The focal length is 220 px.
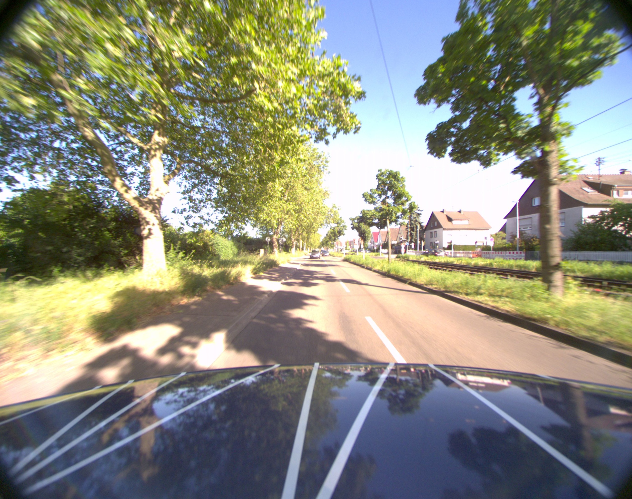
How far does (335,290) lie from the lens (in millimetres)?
9099

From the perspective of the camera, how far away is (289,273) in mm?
14966

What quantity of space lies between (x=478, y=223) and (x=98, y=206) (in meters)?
66.1

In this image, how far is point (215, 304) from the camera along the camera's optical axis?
6376mm

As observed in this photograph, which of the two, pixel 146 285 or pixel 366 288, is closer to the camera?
pixel 146 285

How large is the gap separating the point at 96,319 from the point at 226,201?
32.0 ft

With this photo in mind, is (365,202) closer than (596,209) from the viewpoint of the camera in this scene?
Yes

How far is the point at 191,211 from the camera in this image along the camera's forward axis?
10631 millimetres

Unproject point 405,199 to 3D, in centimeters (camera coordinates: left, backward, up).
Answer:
(-595, -1495, 356)

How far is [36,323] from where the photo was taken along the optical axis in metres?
3.28

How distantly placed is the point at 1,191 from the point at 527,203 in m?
47.7

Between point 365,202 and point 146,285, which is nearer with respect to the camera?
point 146,285

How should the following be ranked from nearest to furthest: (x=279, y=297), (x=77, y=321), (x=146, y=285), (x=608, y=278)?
1. (x=77, y=321)
2. (x=146, y=285)
3. (x=279, y=297)
4. (x=608, y=278)

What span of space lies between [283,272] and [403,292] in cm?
931

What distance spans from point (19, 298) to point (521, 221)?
47082 mm

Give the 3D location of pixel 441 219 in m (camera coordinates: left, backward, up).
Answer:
(-30.98, -55.19, 8.13)

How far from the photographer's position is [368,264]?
1776 cm

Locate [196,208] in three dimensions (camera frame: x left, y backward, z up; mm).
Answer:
(6166, -11372, 2228)

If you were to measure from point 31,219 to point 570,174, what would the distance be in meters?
18.3

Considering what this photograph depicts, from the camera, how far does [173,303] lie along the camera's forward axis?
220 inches

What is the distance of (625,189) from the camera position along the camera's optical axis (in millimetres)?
26285

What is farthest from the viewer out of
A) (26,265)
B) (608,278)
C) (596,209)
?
(596,209)

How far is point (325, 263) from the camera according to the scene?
2650 cm
